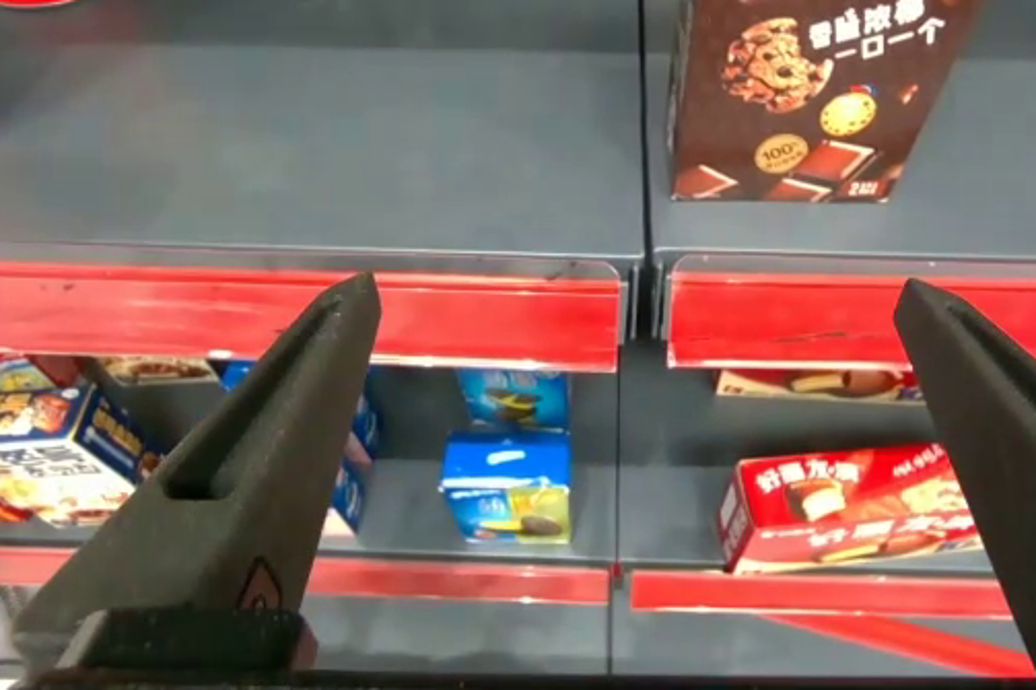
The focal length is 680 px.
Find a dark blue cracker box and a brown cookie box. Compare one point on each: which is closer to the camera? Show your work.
Dark blue cracker box: at (503, 487), depth ≈ 48.5 cm
Brown cookie box: at (824, 29), depth ≈ 20.5 cm
Depths: 20.5 < 48.5
Closer: brown cookie box
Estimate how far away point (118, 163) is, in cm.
28.4
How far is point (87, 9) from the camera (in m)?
0.357
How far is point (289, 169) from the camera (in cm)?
28.1
